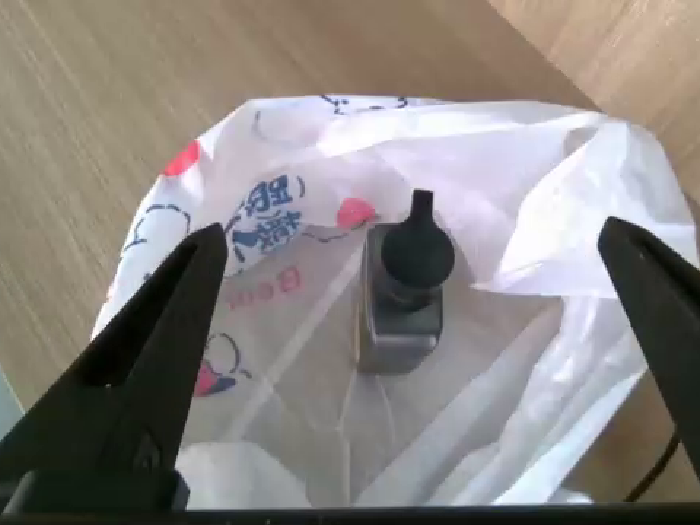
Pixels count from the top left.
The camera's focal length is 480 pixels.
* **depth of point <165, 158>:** 336 mm
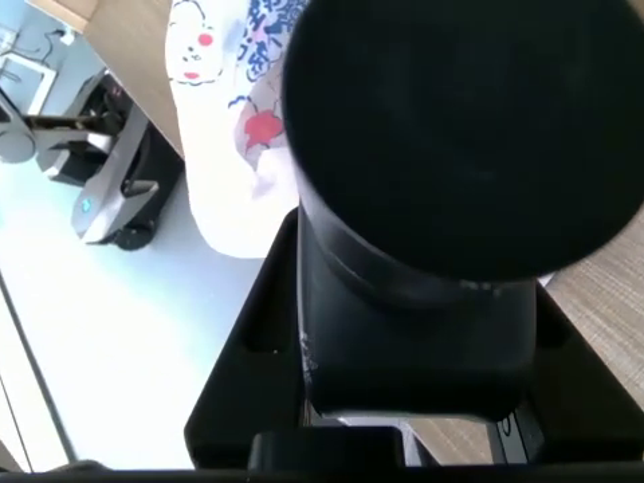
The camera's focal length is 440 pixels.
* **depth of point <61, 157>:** 1559 mm
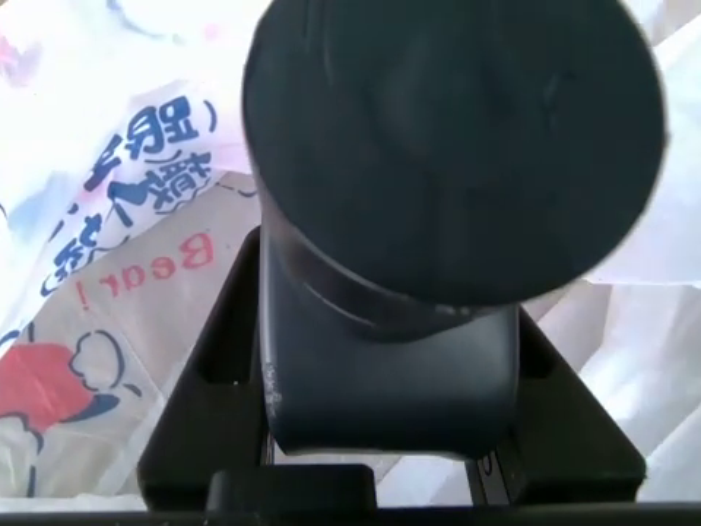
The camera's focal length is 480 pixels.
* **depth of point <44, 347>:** 194 mm
